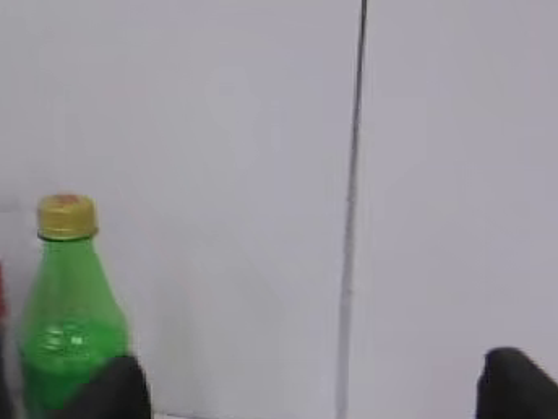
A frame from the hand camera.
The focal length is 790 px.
Where along the depth axis is the point at column 471, row 346, counting from the camera? A rough figure will do. -> 0.59m
Report the depth difference of the point at column 140, row 171 with respect to the point at column 393, row 17. A rough figure will do. -> 0.08m
How much distance separates the camera from the point at column 438, row 133? A rough figure will do. -> 0.54m
If you measured straight from the point at column 438, row 133 to the point at column 471, row 346 with a ruler, what would you get? A rough figure will do. -> 0.17m
